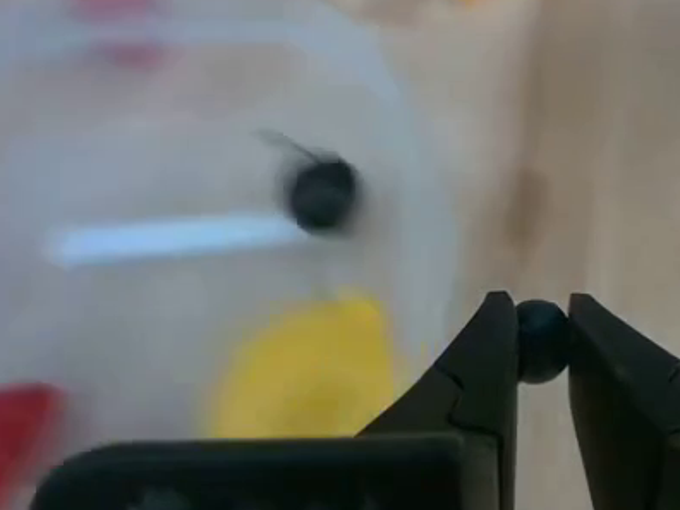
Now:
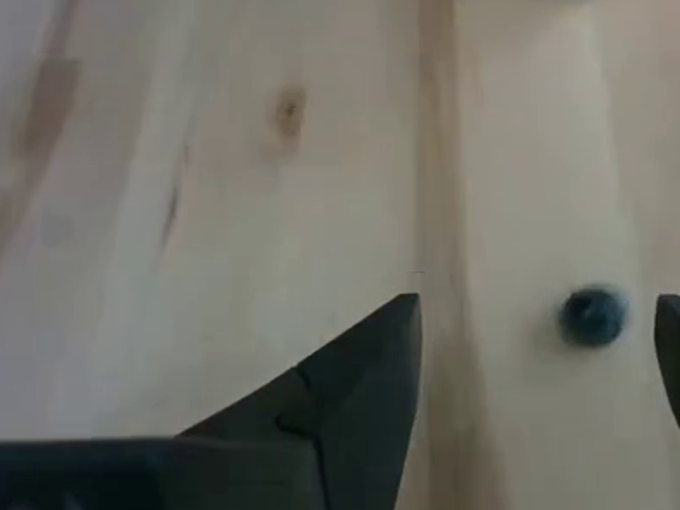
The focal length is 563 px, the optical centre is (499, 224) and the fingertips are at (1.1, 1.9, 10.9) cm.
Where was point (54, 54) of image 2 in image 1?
[526, 164]
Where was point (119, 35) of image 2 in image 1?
[570, 157]
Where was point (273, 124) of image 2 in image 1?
out of view
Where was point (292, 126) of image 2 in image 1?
out of view
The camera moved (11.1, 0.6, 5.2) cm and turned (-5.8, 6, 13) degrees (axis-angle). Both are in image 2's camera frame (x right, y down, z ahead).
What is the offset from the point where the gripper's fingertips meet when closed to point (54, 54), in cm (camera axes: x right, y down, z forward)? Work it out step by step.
In image 1: (526, 164)
Lens distortion: small
With the camera's turn undone = (526, 164) rotated by (5.8, -6, -13) degrees = (446, 108)
Shift in x = 446 − 54 = 392 px
Pixels from centre = 446 − 499 = -53 px
Depth = (focal length × move right − pixels from centre × move ahead) / shift = (563 × 11.1 − (-53) × 5.2) / 392 = (6249.3 − (-275.6)) / 392 = 6524.9 / 392 = 16.6 cm
Right of the camera ≈ -13.3 cm
Down from the camera ≈ -5.1 cm
From the fingertips = (right, down, depth) − fingertips = (-13.3, -5.1, 16.6) − (1.1, 1.9, 10.9) = (-14.4, -7.0, 5.7) cm
Would closing now pinch that exact spot? no
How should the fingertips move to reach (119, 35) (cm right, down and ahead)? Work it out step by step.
In image 1: (570, 157)
Lens distortion: small
With the camera's turn undone = (570, 157) rotated by (5.8, -6, -13) degrees = (488, 91)
Shift in x = 488 − 119 = 369 px
Pixels from centre = 488 − 499 = -11 px
Depth = (focal length × move right − pixels from centre × move ahead) / shift = (563 × 11.1 − (-11) × 5.2) / 369 = (6249.3 − (-57.2)) / 369 = 6306.5 / 369 = 17.1 cm
Right of the camera ≈ -11.7 cm
Down from the camera ≈ -5.8 cm
From the fingertips = (right, down, depth) − fingertips = (-11.7, -5.8, 17.1) − (1.1, 1.9, 10.9) = (-12.8, -7.7, 6.2) cm
Would closing now pinch that exact spot? no
